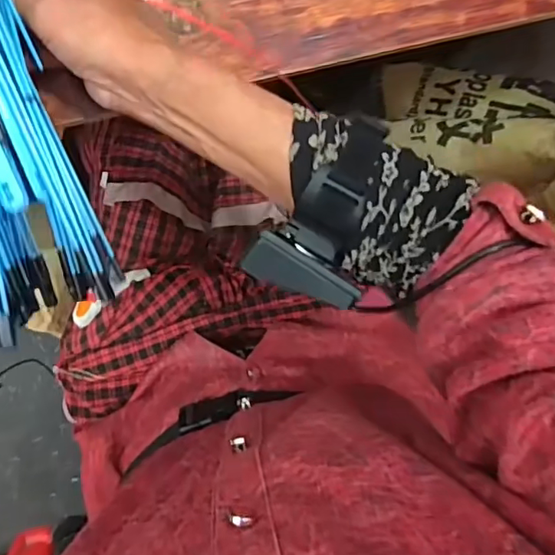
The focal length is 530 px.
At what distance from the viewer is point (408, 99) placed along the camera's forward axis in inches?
35.73

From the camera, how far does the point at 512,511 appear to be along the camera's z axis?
229mm

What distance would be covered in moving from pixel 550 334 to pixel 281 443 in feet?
0.448

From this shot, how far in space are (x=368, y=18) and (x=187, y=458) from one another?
1.095 feet

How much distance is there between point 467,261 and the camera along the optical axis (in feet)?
0.948

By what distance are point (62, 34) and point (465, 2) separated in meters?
0.301

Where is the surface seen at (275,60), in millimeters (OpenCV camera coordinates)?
(-3, -159, 372)

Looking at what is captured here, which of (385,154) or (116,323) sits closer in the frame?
(385,154)

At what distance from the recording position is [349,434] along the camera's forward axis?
291 millimetres

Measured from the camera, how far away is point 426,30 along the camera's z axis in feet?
1.306

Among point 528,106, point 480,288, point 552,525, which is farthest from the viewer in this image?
point 528,106

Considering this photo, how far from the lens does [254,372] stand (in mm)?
480

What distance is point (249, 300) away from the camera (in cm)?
55.4

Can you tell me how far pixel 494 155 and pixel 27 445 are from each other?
1054mm

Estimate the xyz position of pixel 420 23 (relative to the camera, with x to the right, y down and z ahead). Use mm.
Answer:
(103, -191, 396)

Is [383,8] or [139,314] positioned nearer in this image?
[383,8]

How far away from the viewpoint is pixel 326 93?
3.359 ft

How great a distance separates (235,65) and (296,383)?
10.48 inches

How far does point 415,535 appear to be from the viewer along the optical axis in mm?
224

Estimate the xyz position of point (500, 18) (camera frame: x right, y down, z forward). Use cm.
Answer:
(16.3, -19.7, 40.9)

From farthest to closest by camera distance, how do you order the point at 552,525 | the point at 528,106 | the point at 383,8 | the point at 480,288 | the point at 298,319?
1. the point at 528,106
2. the point at 298,319
3. the point at 383,8
4. the point at 480,288
5. the point at 552,525

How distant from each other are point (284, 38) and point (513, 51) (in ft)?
2.952

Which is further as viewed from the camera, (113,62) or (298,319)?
(298,319)
